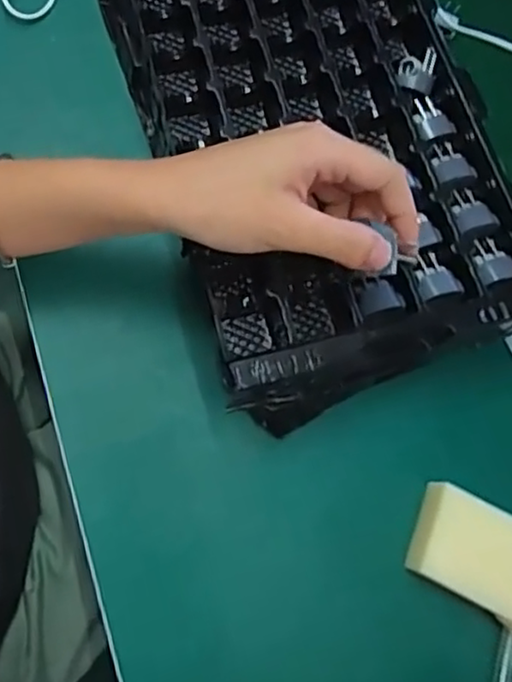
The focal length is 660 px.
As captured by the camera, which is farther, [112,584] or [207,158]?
[112,584]

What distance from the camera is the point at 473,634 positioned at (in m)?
0.431

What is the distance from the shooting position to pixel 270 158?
31.0 cm

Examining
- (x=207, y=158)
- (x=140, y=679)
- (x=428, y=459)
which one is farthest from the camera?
(x=428, y=459)

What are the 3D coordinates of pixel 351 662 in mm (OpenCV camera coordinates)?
(48, 166, 425)

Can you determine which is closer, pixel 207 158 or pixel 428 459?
pixel 207 158

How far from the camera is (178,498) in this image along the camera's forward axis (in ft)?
1.383

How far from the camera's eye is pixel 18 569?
1.627ft

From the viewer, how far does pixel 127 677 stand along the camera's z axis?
0.403 m

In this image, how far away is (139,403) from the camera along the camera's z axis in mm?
416

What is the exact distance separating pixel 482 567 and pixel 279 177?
0.251m

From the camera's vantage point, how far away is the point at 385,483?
44.2 centimetres

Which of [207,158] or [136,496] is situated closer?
[207,158]

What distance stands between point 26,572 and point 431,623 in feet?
0.856

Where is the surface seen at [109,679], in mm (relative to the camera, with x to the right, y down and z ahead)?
(-224, 464, 1086)

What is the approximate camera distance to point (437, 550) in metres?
0.421

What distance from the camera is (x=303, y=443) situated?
437mm

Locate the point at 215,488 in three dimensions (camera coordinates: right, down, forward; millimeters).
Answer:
(-28, 80, 425)

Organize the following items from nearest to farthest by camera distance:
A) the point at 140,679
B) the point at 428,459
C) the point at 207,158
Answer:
the point at 207,158 < the point at 140,679 < the point at 428,459

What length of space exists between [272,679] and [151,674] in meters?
0.065

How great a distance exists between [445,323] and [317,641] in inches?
7.62

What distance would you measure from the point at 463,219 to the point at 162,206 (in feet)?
0.626

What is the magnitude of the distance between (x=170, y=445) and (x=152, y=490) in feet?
0.090
